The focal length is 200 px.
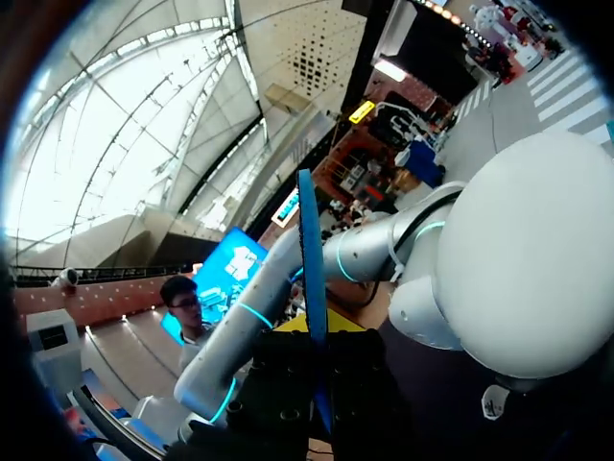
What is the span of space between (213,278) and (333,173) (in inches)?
226.55

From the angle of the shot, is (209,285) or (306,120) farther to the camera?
(306,120)

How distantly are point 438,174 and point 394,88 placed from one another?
4.211m

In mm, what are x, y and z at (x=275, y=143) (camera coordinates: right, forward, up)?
(-1475, 6093, 3072)

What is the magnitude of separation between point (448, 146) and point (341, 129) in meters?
4.036

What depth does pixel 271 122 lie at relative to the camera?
582.0cm

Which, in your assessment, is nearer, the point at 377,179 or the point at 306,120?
the point at 377,179

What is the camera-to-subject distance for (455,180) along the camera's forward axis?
2.649 m

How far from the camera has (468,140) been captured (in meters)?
2.728

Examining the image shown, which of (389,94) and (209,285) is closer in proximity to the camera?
(209,285)

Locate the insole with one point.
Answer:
(313, 250)

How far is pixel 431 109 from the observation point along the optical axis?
4.656 meters

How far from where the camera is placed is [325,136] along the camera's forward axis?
674.8 centimetres

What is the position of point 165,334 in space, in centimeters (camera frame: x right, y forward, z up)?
(-233.6, 210.9, -148.2)

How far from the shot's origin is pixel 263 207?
6846 millimetres

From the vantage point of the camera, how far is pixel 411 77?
4.369 metres

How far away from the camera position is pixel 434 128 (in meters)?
4.394

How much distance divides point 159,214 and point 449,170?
6.671 metres
